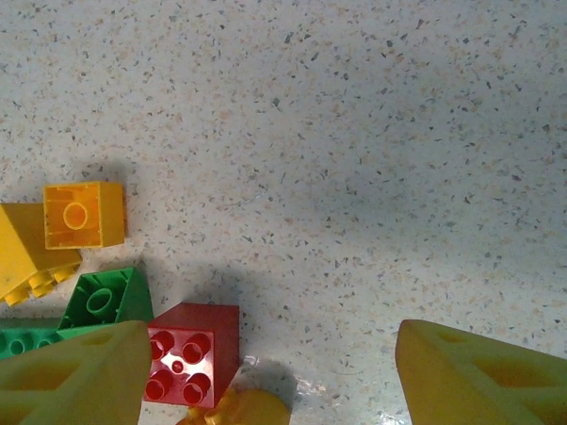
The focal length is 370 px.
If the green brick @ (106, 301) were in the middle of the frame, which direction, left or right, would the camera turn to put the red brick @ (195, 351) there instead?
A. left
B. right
B

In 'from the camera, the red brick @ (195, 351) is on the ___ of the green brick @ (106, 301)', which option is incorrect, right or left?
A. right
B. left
B

